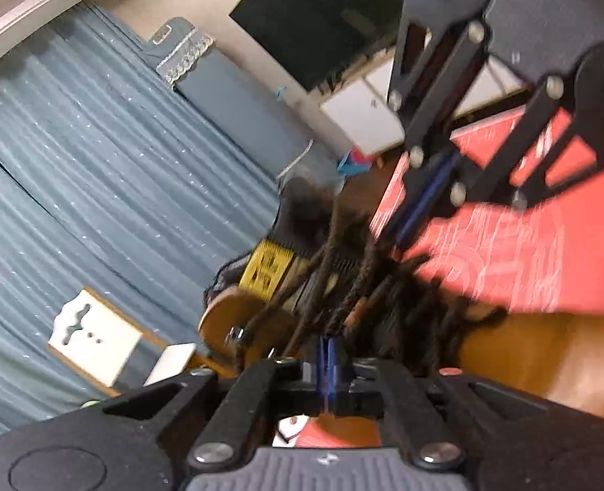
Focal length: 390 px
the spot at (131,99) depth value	237.3 centimeters
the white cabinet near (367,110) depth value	209.8 centimeters
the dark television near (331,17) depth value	179.5 centimeters
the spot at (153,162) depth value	243.1 centimeters
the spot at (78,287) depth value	200.6 centimeters
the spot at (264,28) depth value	200.9 centimeters
